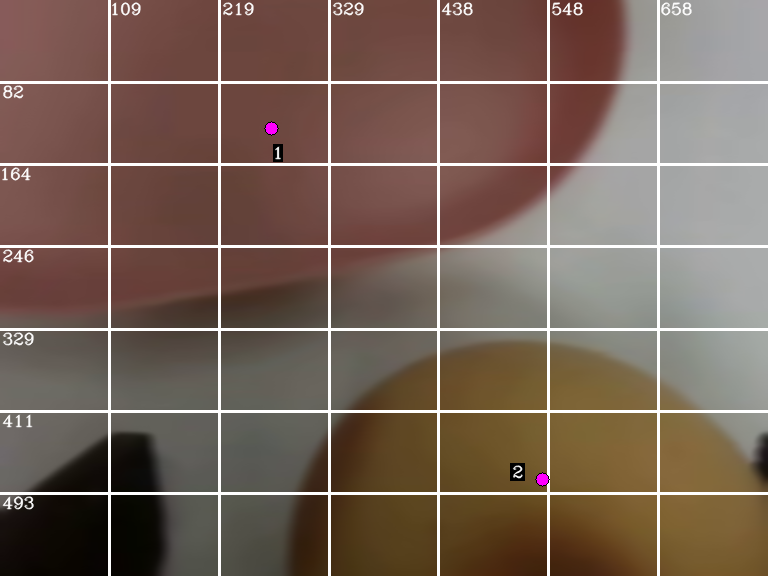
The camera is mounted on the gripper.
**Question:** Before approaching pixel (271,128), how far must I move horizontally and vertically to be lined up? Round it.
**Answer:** 3 cm to the left, then 5 cm up

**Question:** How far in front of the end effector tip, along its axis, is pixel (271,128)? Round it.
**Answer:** 4 cm

